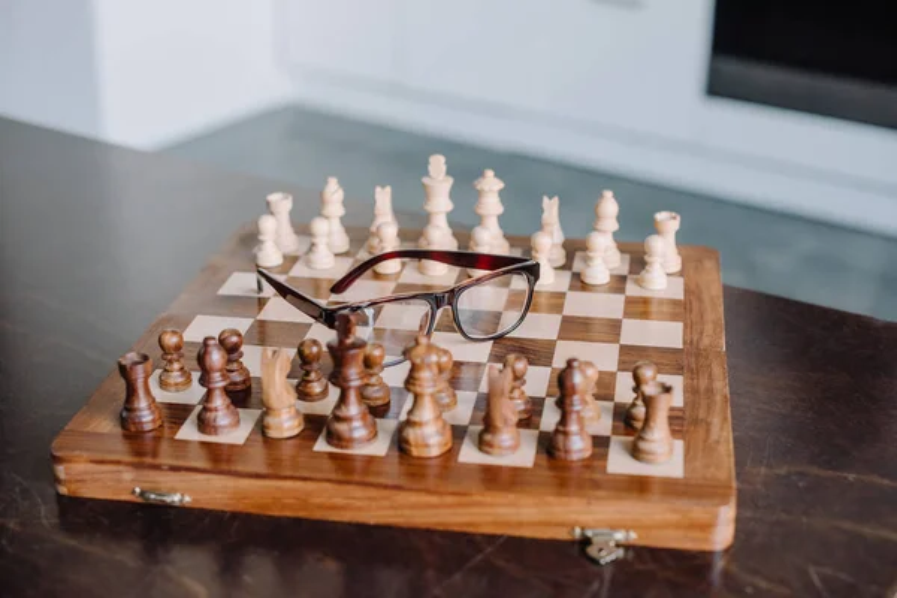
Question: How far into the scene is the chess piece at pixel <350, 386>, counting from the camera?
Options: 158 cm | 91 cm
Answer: 91 cm

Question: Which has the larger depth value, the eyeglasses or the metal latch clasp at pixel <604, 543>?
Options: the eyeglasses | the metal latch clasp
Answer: the eyeglasses

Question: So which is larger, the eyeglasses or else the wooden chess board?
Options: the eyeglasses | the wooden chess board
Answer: the wooden chess board

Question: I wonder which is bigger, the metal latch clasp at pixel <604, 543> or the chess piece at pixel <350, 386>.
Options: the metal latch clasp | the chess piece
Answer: the chess piece

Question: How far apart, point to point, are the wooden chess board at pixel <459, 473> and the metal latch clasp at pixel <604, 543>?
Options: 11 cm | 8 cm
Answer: 8 cm

